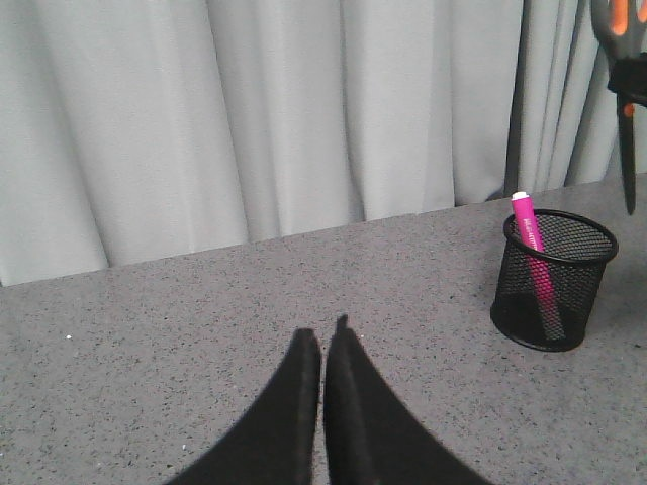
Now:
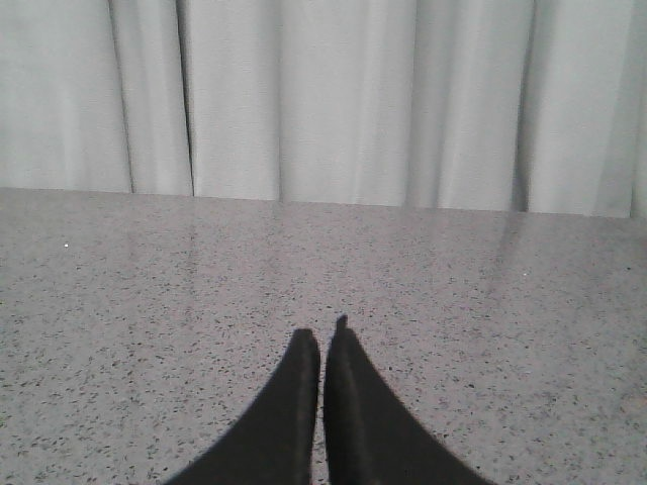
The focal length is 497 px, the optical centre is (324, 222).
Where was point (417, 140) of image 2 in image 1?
[246, 170]
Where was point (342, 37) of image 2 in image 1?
[136, 76]
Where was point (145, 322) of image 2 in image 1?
out of view
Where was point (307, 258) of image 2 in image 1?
[141, 371]
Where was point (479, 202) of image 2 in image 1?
[320, 219]
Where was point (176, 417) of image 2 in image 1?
out of view
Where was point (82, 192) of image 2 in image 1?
out of view
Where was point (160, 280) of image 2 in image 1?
out of view
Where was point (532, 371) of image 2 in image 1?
out of view
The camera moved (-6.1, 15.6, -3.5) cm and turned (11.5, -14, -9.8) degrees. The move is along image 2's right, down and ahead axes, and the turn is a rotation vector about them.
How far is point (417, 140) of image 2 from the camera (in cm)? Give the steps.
Match in image 1: (246, 170)
Lens distortion: small
Without the rotation = (246, 170) rotated by (-11.5, 14, 9.8) degrees = (369, 268)
Shift in y = 268 - 140 = 128 px
Pixels from centre = 268 - 222 = 46 px
Depth = (focal length * move down - pixels from centre * move ahead) / shift = (497 * 15.6 - 46 * (-3.5)) / 128 = (7753.2 - (-161)) / 128 = 7914.2 / 128 = 61.8 cm
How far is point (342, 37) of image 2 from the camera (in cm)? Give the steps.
Match in image 1: (136, 76)
Lens distortion: small
Without the rotation = (136, 76) rotated by (-11.5, 14, 9.8) degrees = (286, 167)
Shift in y = 167 - 37 = 130 px
Pixels from centre = 167 - 222 = -55 px
Depth = (focal length * move down - pixels from centre * move ahead) / shift = (497 * 15.6 - (-55) * (-3.5)) / 130 = (7753.2 - 192.5) / 130 = 7560.7 / 130 = 58.2 cm
